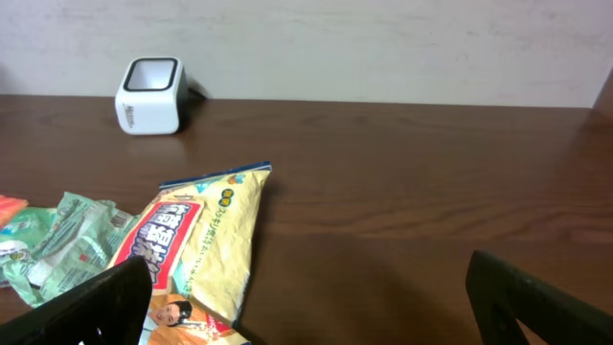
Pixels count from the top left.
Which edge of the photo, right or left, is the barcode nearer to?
left
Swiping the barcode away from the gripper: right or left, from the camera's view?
left
